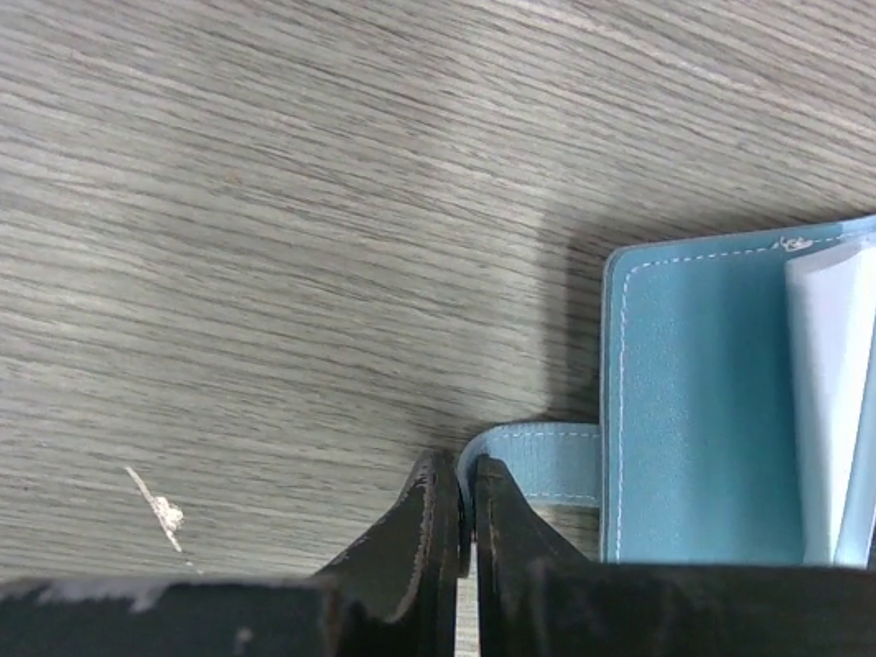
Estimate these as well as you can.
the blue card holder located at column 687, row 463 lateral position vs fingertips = 5.2 cm to the right
